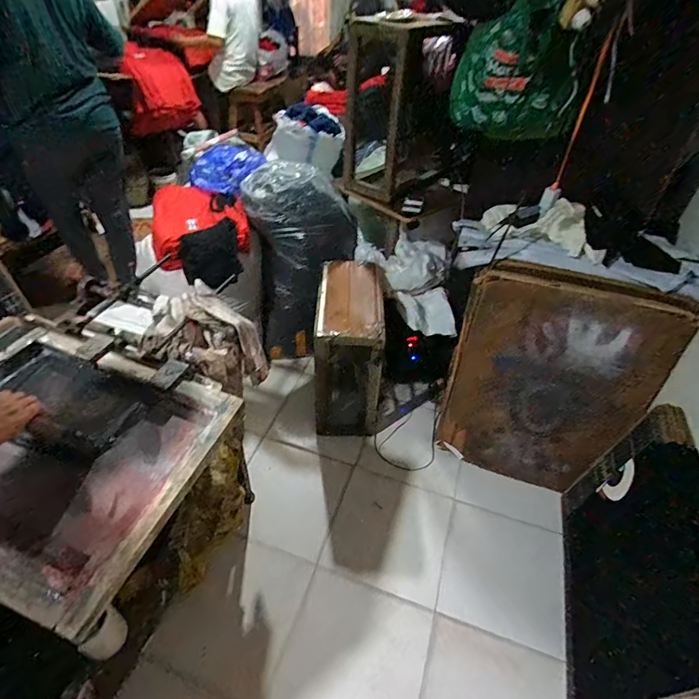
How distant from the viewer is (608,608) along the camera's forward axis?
4.122 ft

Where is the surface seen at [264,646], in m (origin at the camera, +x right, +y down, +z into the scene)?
(-0.250, 0.879, 1.247)

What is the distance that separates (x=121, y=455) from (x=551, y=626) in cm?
144.2

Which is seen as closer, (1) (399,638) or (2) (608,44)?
(2) (608,44)

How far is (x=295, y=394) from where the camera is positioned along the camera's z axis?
89.02 inches

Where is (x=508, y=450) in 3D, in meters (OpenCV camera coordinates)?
(0.635, 0.402, 1.683)

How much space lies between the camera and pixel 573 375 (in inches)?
57.65

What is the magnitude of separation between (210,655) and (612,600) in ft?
3.88

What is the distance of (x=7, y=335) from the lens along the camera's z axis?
3.393 ft

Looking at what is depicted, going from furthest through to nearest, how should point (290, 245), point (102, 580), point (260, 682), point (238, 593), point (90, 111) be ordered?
1. point (90, 111)
2. point (290, 245)
3. point (238, 593)
4. point (260, 682)
5. point (102, 580)

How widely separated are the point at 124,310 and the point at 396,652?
1.26m

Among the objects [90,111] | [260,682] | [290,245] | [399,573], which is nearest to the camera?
[260,682]

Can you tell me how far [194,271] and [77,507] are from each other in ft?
3.53

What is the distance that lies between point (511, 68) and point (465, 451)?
132.1cm

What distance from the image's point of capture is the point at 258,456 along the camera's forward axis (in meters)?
1.63

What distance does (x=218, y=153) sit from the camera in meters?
2.16

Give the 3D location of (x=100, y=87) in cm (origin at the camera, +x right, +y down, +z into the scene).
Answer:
(-120.8, -127.0, 204.8)

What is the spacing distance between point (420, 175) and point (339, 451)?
1.34 m

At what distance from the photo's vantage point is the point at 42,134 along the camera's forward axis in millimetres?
2160

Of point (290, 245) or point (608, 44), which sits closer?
point (608, 44)

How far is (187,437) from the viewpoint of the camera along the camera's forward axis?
0.88m

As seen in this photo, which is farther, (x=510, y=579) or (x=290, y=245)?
(x=290, y=245)

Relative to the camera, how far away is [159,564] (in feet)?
3.94
